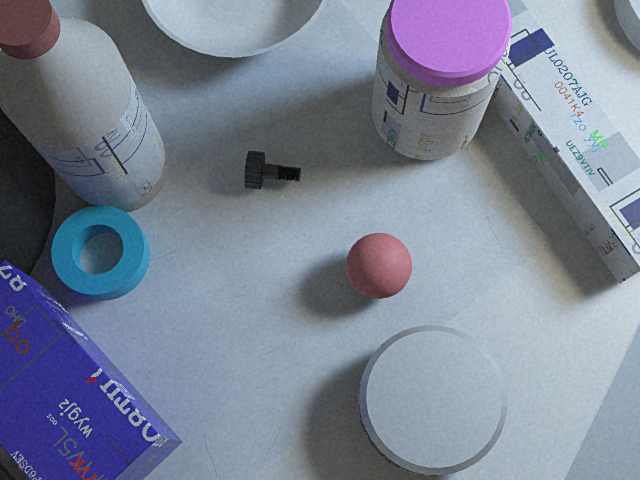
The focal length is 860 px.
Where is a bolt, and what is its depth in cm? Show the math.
Position in the image: (266, 171)
Endpoints: (245, 170), (300, 170)
Apparent size = 300 - 245 = 55 px
True size ≈ 3.5 cm
Depth = focal length × true size / apparent size = 860 × 3.5 / 55 = 54.7 cm
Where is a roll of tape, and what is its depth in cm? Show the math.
Position in the image: (82, 233)
Endpoints: (67, 219), (134, 286)
Apparent size = √((134 - 67)² + (286 - 219)²) = 95 px
True size ≈ 6.0 cm
Depth = focal length × true size / apparent size = 860 × 6.0 / 95 = 54.3 cm
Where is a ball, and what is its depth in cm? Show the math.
Position in the image: (378, 265)
Endpoints: (346, 266), (411, 266)
Apparent size = 411 - 346 = 65 px
True size ≈ 3.9 cm
Depth = focal length × true size / apparent size = 860 × 3.9 / 65 = 51.6 cm
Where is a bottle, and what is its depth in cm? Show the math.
Position in the image: (79, 106)
Endpoints: (29, 141), (122, 59)
Apparent size = √((122 - 29)² + (141 - 59)²) = 124 px
True size ≈ 6.5 cm
Depth = focal length × true size / apparent size = 860 × 6.5 / 124 = 45.1 cm
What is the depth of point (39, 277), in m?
0.544
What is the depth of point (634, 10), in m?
0.565
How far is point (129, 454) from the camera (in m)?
0.444
